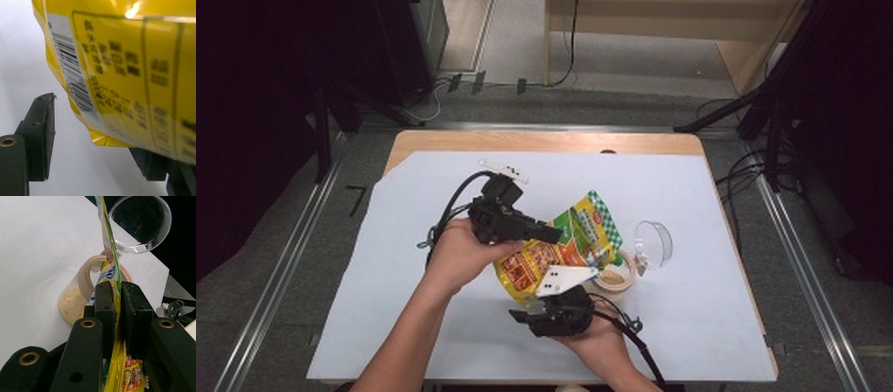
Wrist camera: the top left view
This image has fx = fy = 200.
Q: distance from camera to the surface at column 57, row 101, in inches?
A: 7.3
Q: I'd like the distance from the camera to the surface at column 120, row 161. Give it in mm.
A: 148
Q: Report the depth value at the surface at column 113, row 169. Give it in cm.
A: 14.5
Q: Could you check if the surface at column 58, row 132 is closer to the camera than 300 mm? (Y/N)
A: Y
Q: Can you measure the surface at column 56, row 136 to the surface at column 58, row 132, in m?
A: 0.004
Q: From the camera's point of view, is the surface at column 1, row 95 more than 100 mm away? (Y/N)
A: Y
